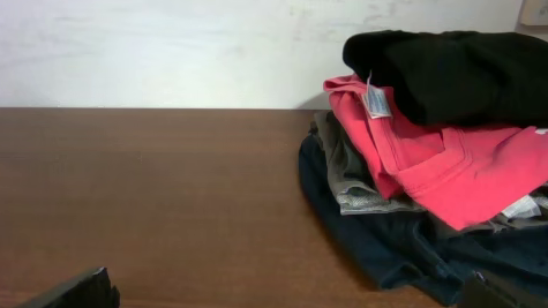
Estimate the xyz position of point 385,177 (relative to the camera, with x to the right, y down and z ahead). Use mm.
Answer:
(91, 19, 300)

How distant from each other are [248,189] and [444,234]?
215 millimetres

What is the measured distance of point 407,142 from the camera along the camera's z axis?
1.077ft

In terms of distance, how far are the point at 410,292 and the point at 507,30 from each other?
457mm

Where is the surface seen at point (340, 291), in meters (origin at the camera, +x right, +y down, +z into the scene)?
(0.054, 0.111, 0.301)

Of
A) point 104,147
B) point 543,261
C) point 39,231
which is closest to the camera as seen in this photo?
point 543,261

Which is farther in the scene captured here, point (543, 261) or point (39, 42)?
point (39, 42)

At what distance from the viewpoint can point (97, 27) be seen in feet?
1.91

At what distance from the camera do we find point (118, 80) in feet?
2.04

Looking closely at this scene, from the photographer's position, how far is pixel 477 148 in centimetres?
31.9

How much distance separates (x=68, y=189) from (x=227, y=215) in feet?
0.64

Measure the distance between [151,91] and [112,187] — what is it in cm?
24.0

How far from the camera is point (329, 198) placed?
1.213ft

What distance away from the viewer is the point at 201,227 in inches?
14.67

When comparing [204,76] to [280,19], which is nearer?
[280,19]

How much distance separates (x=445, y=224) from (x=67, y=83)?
2.015 ft

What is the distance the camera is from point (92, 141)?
540 mm

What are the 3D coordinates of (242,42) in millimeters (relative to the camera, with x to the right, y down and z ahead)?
(-48, -173, 580)

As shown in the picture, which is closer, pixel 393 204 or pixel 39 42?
pixel 393 204

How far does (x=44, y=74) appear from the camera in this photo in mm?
625

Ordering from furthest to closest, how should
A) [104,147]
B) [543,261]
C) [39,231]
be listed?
[104,147] > [39,231] > [543,261]

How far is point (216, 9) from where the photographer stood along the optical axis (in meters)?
0.56

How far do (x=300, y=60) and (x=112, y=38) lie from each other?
0.30 m
